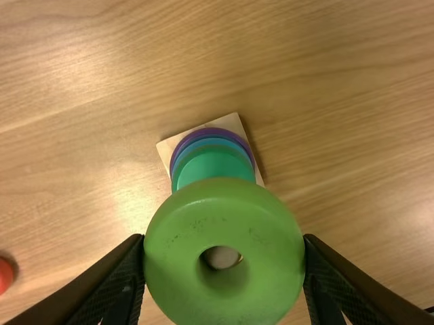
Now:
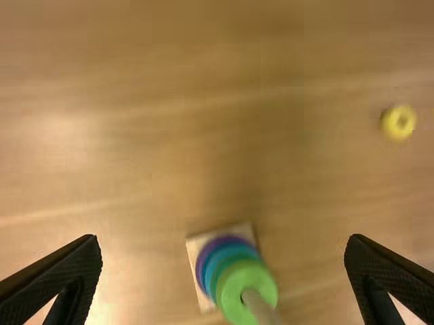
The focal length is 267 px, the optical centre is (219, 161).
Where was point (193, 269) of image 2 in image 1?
[170, 174]
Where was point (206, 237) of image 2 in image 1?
[179, 136]
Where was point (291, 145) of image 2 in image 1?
out of view
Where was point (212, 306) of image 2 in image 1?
hidden
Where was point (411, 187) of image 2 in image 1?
out of view
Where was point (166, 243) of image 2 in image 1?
[137, 149]
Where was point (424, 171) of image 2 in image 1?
out of view
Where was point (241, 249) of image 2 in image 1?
[210, 142]
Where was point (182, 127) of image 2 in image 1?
out of view
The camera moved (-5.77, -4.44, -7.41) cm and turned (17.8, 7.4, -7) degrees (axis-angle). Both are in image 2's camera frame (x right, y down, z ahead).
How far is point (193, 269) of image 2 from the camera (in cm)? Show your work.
Match in image 1: (170, 174)
Lens distortion: small
Corrected for the turn = (170, 174) rotated by (-17.8, -7.4, 7) degrees = (122, 254)
Disparity in x = 122 - 193 = -71 px
Pixels from centre = 122 - 219 = -97 px
Depth = (focal length * move right - pixels from centre * move ahead) / disparity = (267 * (-5.77) - (-97) * (-7.41)) / (-71) = (-1540.59 - 718.77) / (-71) = -2259.36 / (-71) = 31.8 cm
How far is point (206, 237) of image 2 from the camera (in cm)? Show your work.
Match in image 1: (179, 136)
Lens distortion: small
Corrected for the turn = (179, 136) rotated by (-17.8, -7.4, 7) degrees = (140, 213)
Disparity in x = 140 - 206 = -66 px
Pixels from centre = 140 - 219 = -79 px
Depth = (focal length * move right - pixels from centre * move ahead) / disparity = (267 * (-5.77) - (-79) * (-7.41)) / (-66) = (-1540.59 - 585.39) / (-66) = -2125.98 / (-66) = 32.2 cm
